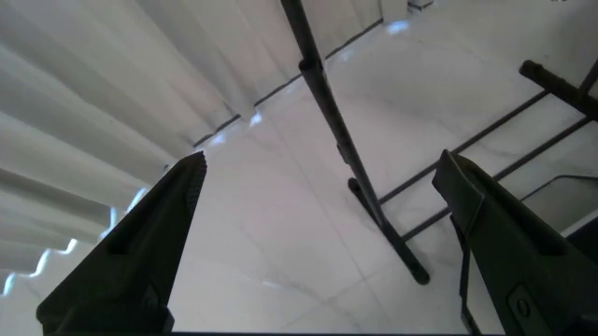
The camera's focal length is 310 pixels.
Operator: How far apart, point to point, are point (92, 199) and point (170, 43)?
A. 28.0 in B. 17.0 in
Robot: A. 28.0 in
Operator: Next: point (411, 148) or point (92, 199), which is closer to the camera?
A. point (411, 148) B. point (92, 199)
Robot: A. point (411, 148)
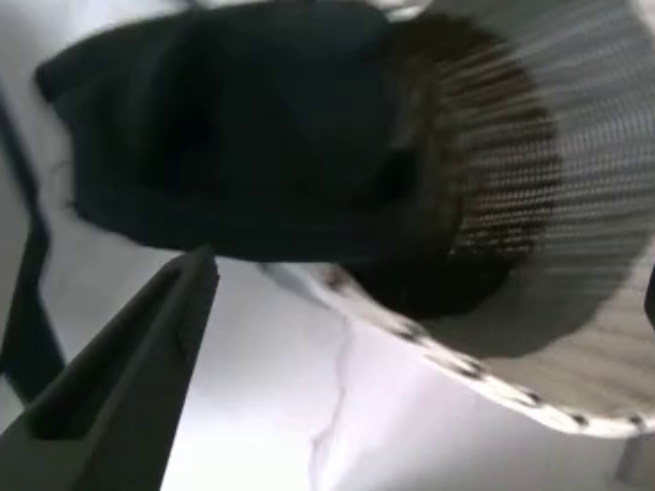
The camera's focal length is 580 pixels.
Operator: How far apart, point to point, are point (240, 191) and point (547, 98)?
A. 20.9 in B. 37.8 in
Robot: A. 20.9 in
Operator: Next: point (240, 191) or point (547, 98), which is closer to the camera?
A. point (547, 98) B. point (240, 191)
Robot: B. point (240, 191)
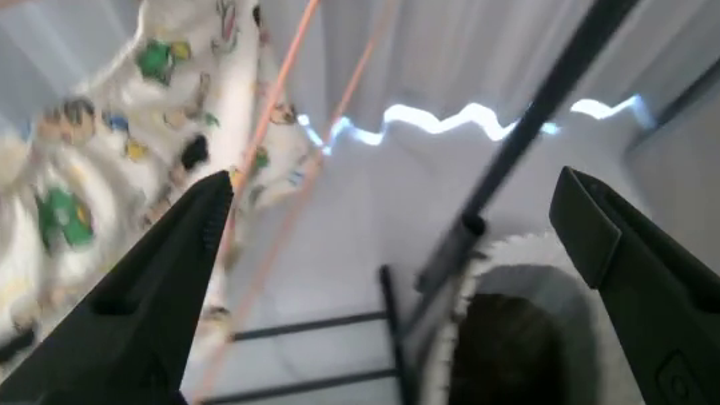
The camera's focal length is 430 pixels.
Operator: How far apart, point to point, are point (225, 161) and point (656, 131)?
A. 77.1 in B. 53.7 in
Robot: B. 53.7 in
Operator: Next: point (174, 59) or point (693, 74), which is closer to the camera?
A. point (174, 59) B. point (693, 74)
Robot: A. point (174, 59)
